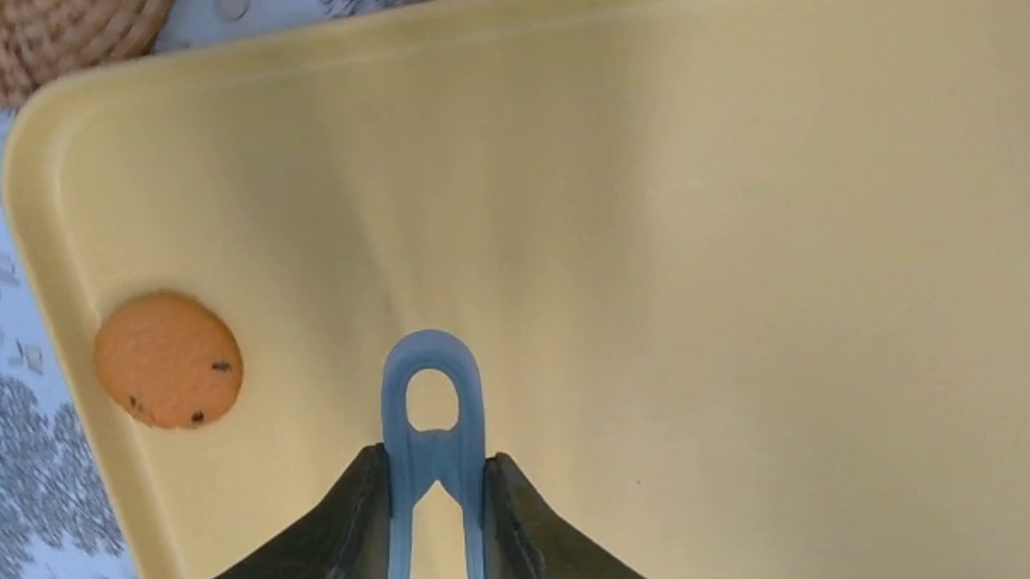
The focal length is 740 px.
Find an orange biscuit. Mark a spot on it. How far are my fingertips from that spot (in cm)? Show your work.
Where the fingertips would meet: pixel (438, 470), depth ~ 14.9 cm
Orange biscuit: pixel (166, 352), depth ~ 20.9 cm
Forward = object depth - fingertip depth = 20.9 - 14.9 = 6.0 cm
Right of the fingertips ~ -7.7 cm
Down from the fingertips ~ -2.6 cm
Straight-line distance = sqrt(forward**2 + right**2 + down**2) = sqrt(6.0**2 + (-7.7)**2 + (-2.6)**2) = 10.1 cm
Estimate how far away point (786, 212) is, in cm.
17.4
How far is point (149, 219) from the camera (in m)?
0.199
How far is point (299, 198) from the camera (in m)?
0.191
